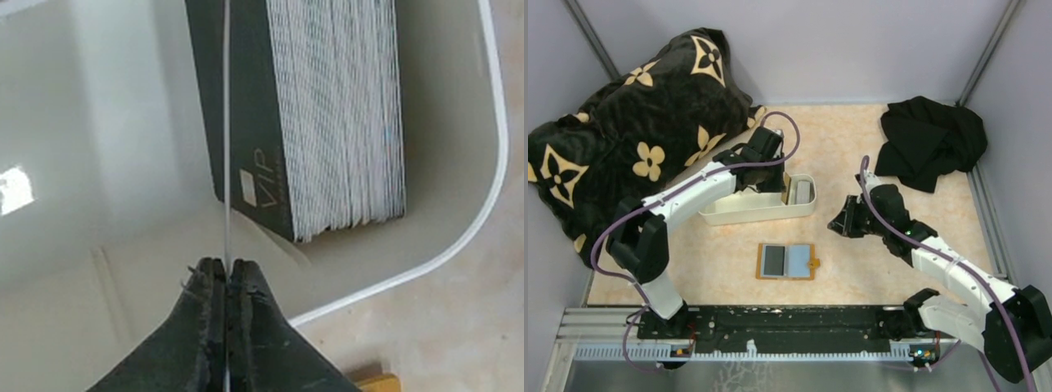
Which is further into the scene, the credit card located at column 248, row 87 or the surface at column 170, row 165? Format: JSON
=> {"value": "surface at column 170, row 165"}
Estimate how far from the lens the surface at column 33, row 24 is. Report lengths in inches. Format: JSON
=> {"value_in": 8.6}
How far away does the surface at column 416, row 386 sit from the point where this was shot, in inches? Format: JSON
=> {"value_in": 12.6}
How much distance separates the camera from the surface at column 82, row 102, in inches? Format: JSON
=> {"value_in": 9.1}
